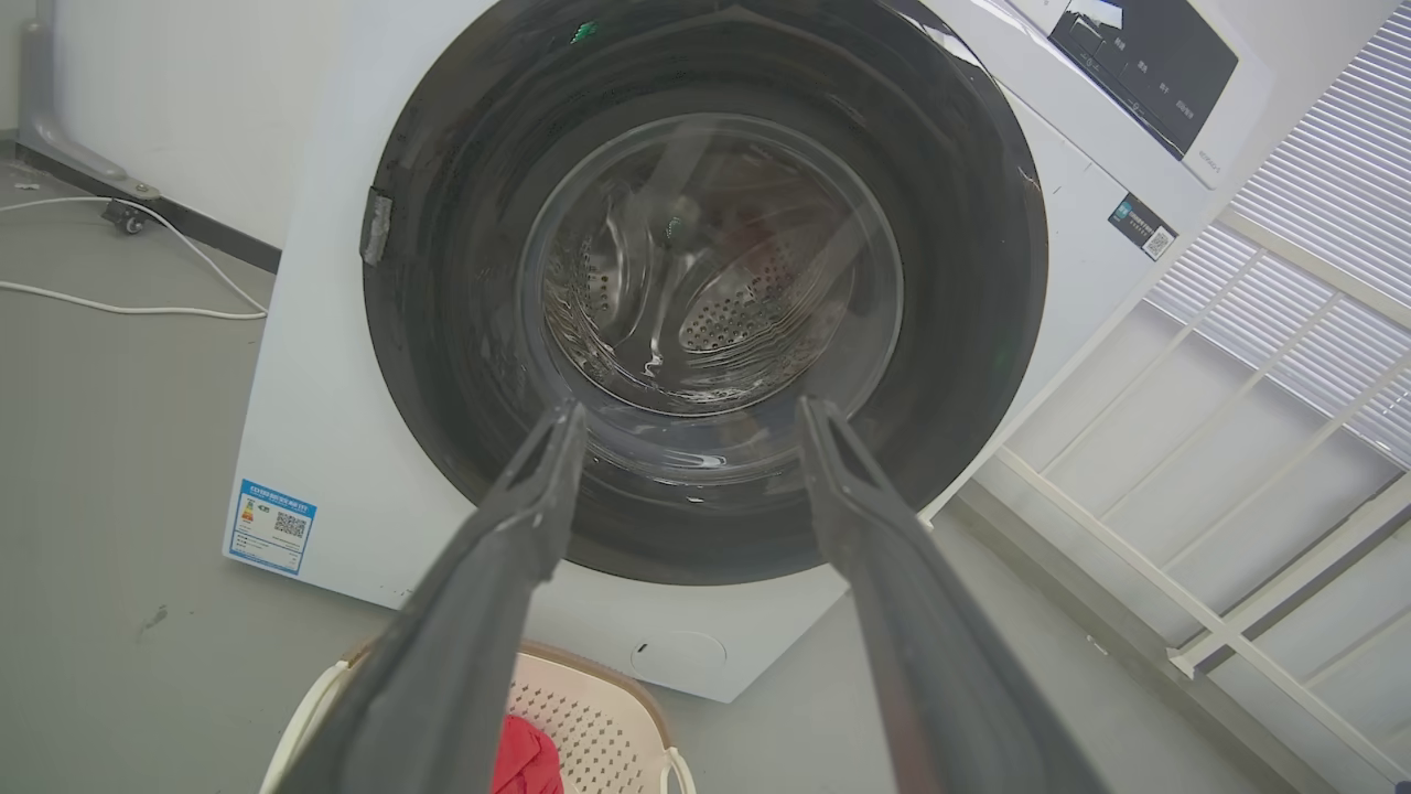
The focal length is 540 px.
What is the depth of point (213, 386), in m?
0.74
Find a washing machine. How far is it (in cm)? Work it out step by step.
Pixel: (674, 211)
Edges: (301, 190), (1060, 374)
Size in the image = sqrt((1060 - 301)^2 + (374 - 190)^2) = 781 px
True size: about 63.0 cm
Distance = focal length * true size / size in the image = 540 * 63.0 / 781 = 43.6 cm
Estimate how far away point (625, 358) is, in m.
0.52
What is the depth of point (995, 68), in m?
0.37
